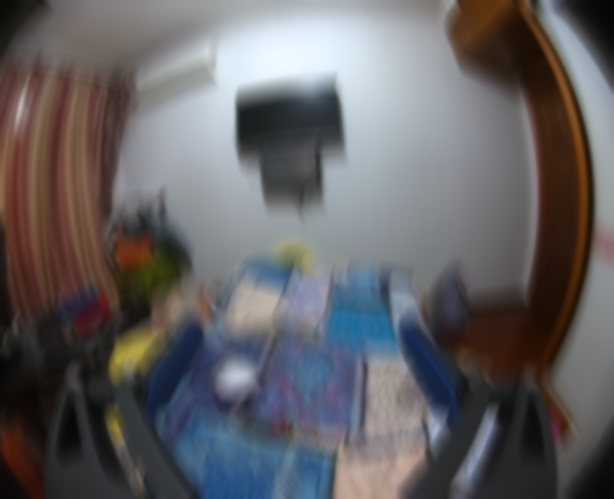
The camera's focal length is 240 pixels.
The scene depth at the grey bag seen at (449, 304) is 4.3 feet.
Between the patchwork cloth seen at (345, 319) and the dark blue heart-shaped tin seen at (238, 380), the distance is 1.5 feet.
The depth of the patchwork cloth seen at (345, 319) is 2.5 feet.
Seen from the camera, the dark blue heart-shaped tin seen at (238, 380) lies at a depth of 1.3 feet.
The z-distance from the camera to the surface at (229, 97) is 4.8 feet.
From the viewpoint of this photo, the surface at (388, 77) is 4.1 feet away.
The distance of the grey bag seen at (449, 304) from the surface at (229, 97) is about 7.1 feet.
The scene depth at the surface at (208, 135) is 5.1 feet.
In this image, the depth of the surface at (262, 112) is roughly 4.6 feet.
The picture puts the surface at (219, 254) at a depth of 5.8 feet.
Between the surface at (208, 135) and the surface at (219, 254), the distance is 3.1 feet.
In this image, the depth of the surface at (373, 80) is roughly 4.2 feet.
